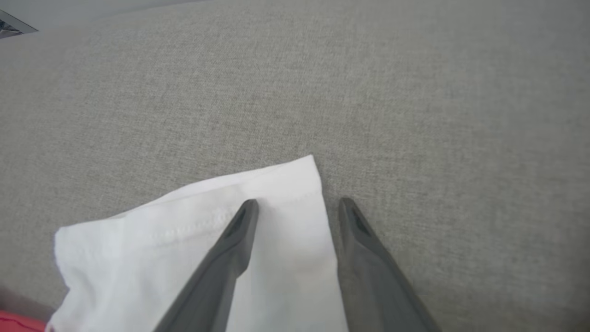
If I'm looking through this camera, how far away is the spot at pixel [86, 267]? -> 0.120 m.
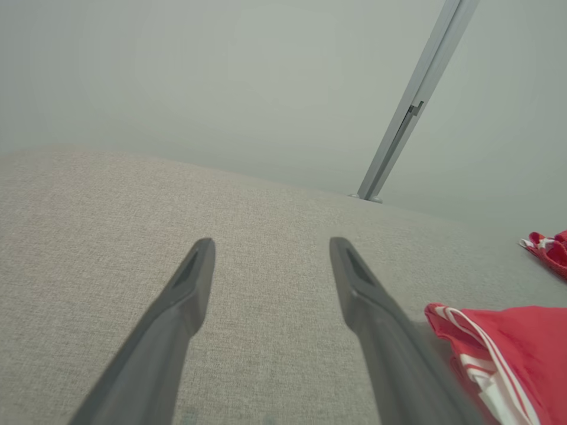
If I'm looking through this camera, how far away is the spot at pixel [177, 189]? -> 0.353 m.
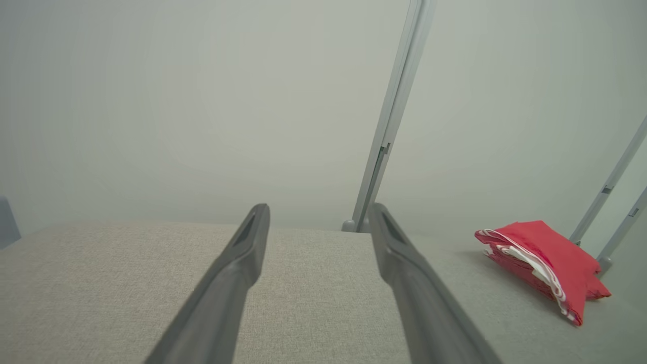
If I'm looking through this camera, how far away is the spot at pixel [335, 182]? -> 0.732 m.
